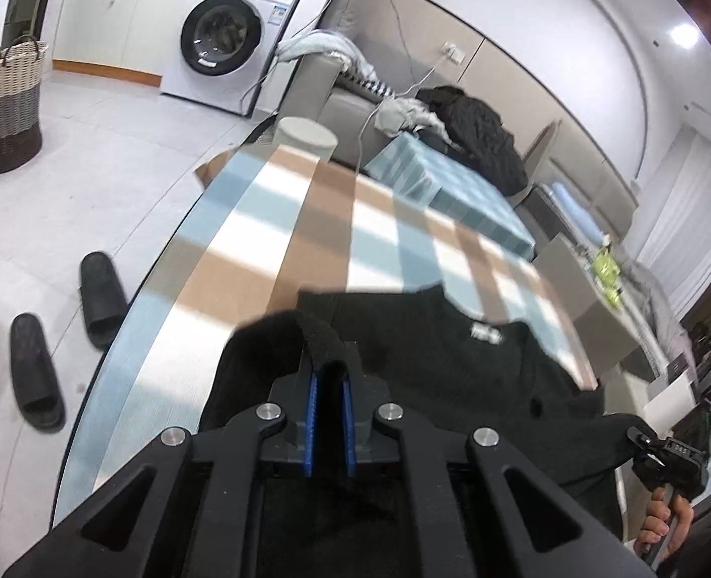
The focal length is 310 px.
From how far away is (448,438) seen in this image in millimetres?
75

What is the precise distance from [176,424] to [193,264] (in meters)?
0.150

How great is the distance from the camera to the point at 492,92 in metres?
2.132

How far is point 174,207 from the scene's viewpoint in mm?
1011

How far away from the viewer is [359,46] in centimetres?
186.0

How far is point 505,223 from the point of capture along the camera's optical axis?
131.6 centimetres

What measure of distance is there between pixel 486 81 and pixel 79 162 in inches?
117.42

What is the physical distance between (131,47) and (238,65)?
39.06 inches

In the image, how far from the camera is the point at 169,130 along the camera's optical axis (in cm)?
131.9

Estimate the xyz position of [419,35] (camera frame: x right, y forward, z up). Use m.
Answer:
(0.587, 1.854, 2.050)

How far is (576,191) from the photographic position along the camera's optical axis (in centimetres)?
241.0

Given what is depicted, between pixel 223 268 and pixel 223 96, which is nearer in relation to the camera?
pixel 223 268

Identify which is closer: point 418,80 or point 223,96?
point 223,96

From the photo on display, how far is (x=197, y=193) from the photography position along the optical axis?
1.121 meters

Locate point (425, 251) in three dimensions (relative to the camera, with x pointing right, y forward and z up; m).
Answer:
(0.110, 0.475, 0.058)

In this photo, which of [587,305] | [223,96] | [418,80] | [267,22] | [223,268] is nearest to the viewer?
[223,268]

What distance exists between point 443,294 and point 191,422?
0.311 meters

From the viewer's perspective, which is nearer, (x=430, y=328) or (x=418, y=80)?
(x=430, y=328)

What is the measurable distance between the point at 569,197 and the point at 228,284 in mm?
3008

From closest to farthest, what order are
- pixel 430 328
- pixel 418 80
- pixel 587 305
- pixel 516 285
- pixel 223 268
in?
1. pixel 223 268
2. pixel 430 328
3. pixel 516 285
4. pixel 587 305
5. pixel 418 80

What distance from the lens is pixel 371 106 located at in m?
1.688

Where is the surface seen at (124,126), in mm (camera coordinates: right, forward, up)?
(-1256, 1152, 878)

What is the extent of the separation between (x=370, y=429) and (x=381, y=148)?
1894 millimetres
